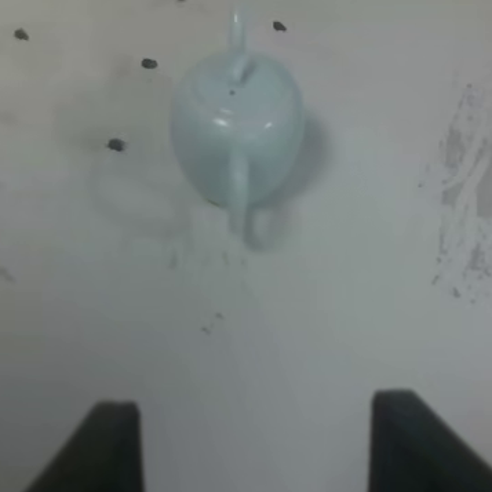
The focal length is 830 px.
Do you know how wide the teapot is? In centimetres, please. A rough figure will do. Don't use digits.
Seven centimetres
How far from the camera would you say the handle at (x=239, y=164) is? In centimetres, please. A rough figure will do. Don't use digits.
Forty centimetres
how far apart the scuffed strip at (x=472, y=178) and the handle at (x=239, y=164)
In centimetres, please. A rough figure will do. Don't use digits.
Fifteen centimetres
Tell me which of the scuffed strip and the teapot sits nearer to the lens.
The teapot
